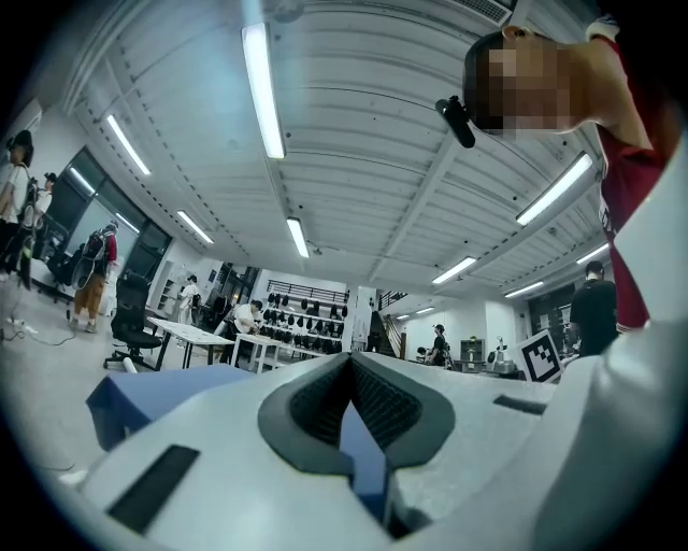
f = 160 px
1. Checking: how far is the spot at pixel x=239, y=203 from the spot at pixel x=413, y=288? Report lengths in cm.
About 475.4 centimeters apart.
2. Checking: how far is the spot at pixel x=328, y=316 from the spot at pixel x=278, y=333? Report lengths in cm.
About 122.8 centimeters apart.
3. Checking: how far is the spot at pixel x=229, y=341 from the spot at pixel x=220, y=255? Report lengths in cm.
About 370.7 centimeters apart.
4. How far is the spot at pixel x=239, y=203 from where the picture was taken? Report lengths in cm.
I'd estimate 255.1 centimeters.
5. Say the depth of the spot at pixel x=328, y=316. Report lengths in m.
Somewhere near 3.826 meters.
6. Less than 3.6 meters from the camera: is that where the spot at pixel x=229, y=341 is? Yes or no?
Yes
